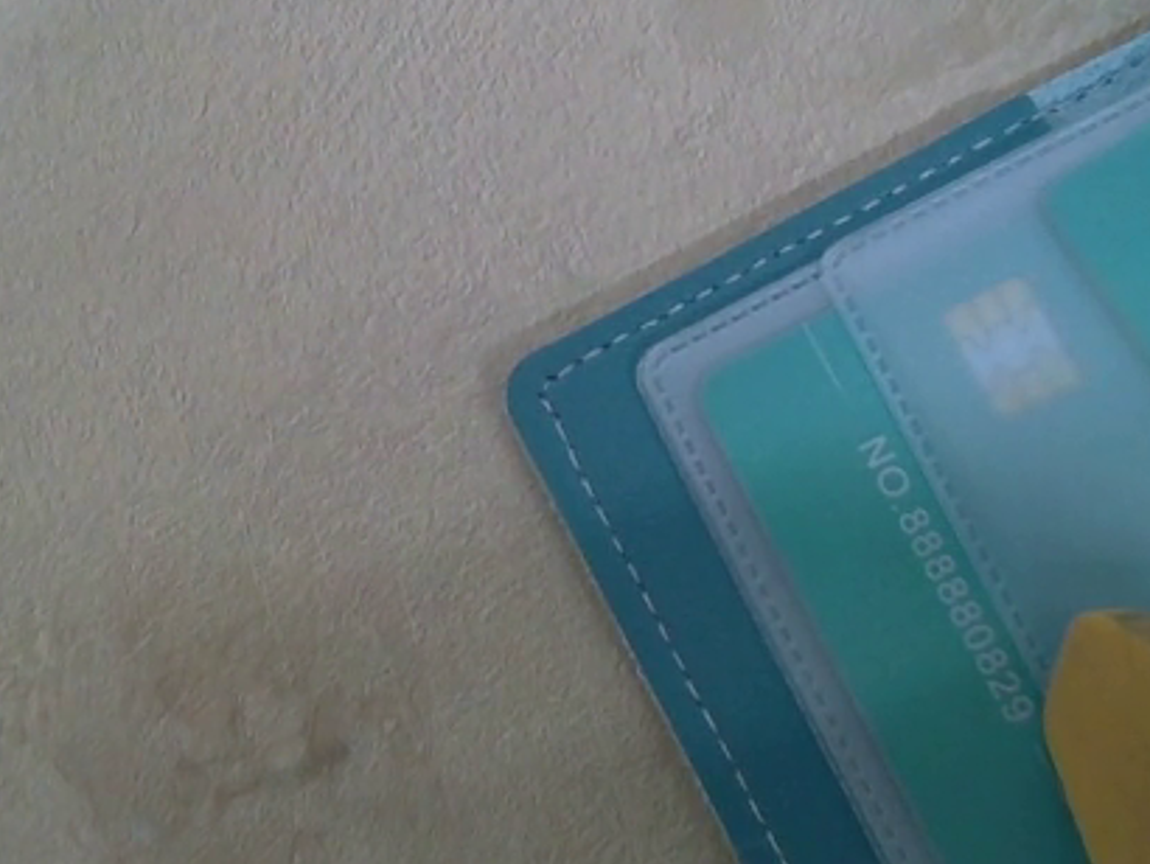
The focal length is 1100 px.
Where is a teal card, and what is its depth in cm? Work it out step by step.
Location: (898, 604)
Endpoints: (849, 692), (996, 615)
Size in pixels = √((996 − 849)² + (692 − 615)²) = 166 px
Physical size ≈ 1.5 cm
Depth = focal length × physical size ÷ size in pixels = 1100 × 1.5 ÷ 166 = 9.9 cm
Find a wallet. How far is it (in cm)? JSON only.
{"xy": [1067, 366], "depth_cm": 9.9}
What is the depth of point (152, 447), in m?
0.116
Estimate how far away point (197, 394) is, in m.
0.116
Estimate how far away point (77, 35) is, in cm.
12.2
